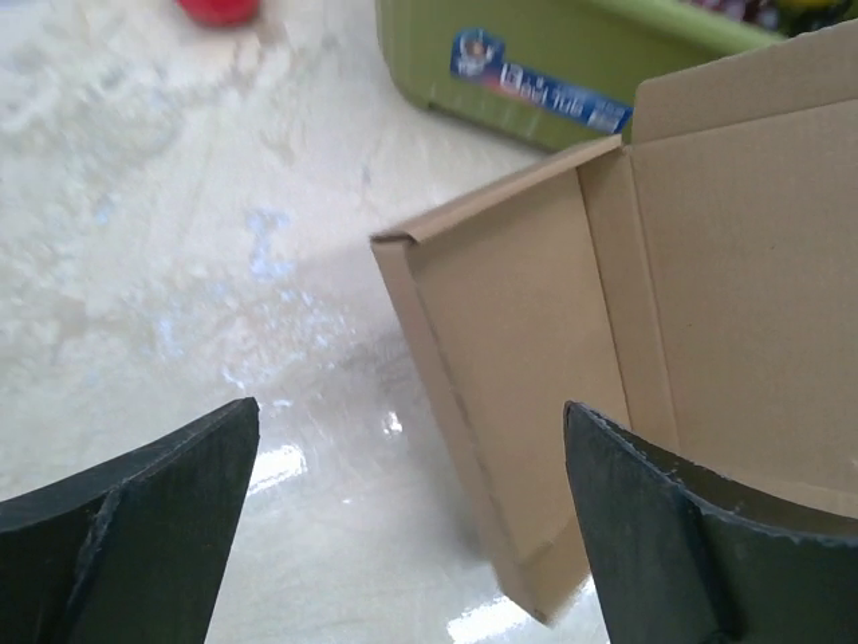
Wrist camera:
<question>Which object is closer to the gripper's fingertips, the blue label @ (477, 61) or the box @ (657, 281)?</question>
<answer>box</answer>
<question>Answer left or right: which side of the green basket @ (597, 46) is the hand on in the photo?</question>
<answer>left</answer>
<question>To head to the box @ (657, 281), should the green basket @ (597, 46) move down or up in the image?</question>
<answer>down</answer>
